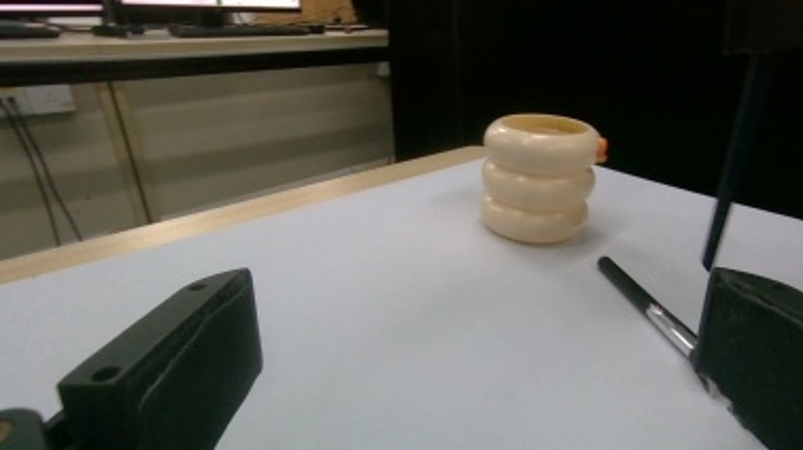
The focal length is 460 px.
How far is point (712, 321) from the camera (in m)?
0.085
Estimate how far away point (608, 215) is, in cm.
48.0
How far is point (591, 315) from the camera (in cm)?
32.5
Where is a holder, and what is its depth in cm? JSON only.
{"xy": [538, 179], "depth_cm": 38.5}
